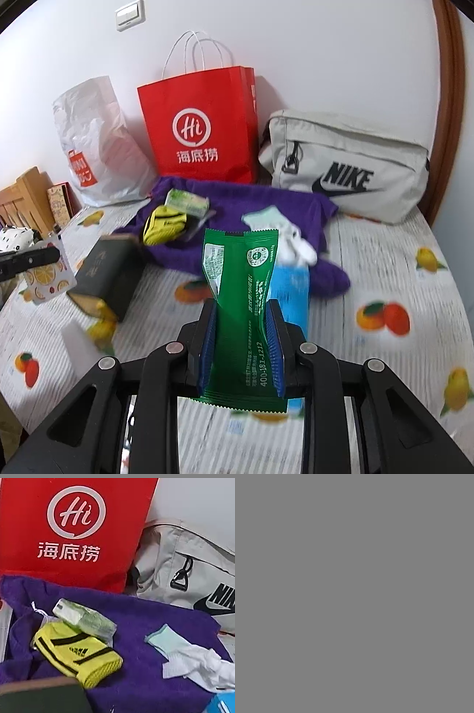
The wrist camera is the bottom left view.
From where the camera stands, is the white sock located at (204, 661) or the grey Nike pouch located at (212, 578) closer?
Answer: white sock
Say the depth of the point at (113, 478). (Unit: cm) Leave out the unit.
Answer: 37.3
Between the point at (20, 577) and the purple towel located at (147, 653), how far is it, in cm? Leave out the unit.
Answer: 22.9
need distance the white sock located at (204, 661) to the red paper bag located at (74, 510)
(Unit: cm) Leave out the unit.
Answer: 28.4
